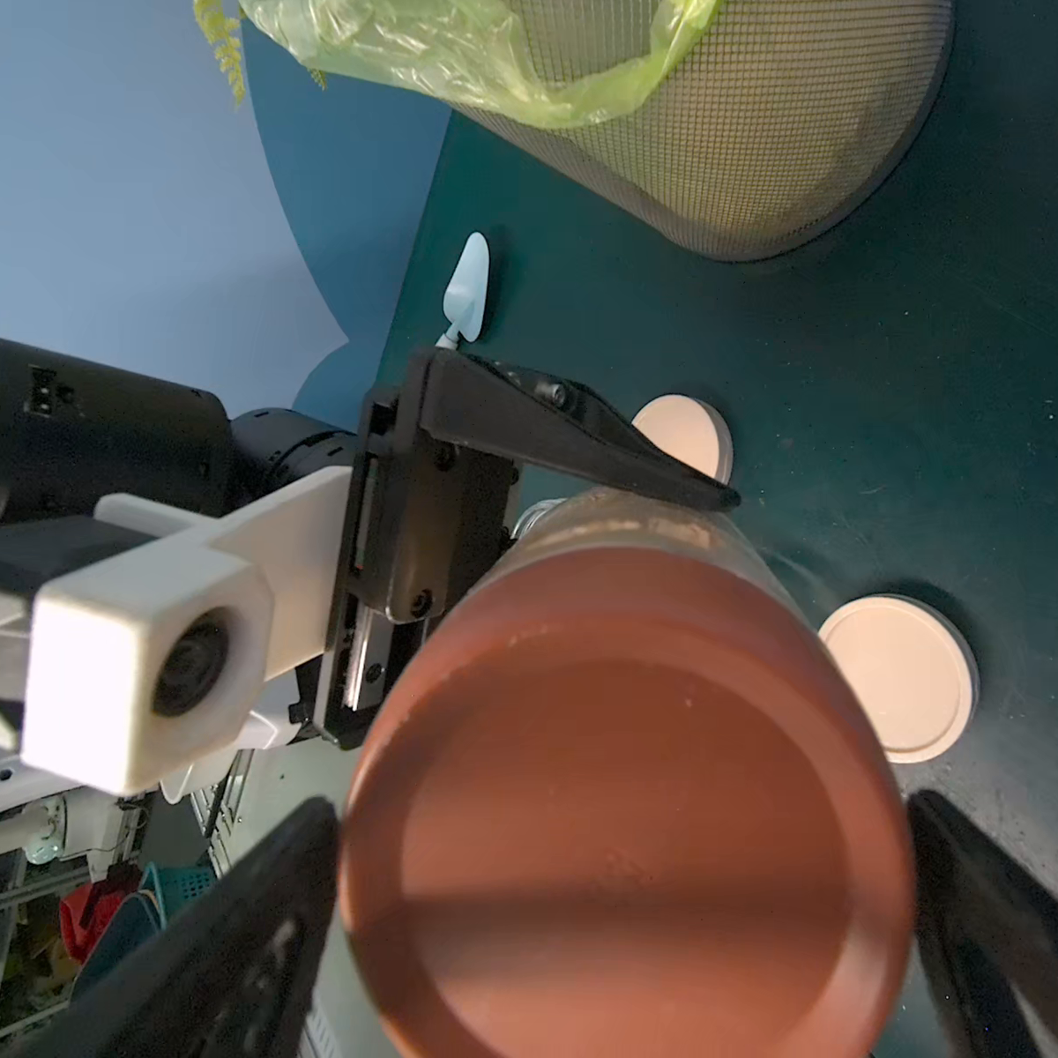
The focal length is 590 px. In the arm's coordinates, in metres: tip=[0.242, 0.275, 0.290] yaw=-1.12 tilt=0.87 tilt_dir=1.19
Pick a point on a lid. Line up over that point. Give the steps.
Lid: at (900, 651)
Spot straight below the gripper: (608, 838)
Offset right in the image ≈ -0.017 m, after correcting for the viewing angle (in raw pixels, the point is right of the landing spot)
Offset up in the image ≈ 0.007 m
Image right, in the arm's axes = (cos(yaw), sin(yaw)) = (cos(-1.12), sin(-1.12)) = (0.436, -0.900)
Image up, in the arm's axes = (-sin(yaw), cos(yaw)) = (0.900, 0.436)
Move = offset right × image right + offset up × image up = -0.017 × (0.436, -0.900) + 0.007 × (0.900, 0.436) = (-0.001, 0.018) m
Goal = tip + move = (0.242, 0.275) + (-0.001, 0.018) = (0.241, 0.293) m
Length of the move = √((-0.001)² + 0.018²) = 0.018 m
Lined up to begin with (within 0.02 m)? 0.018 < 0.02, so yes
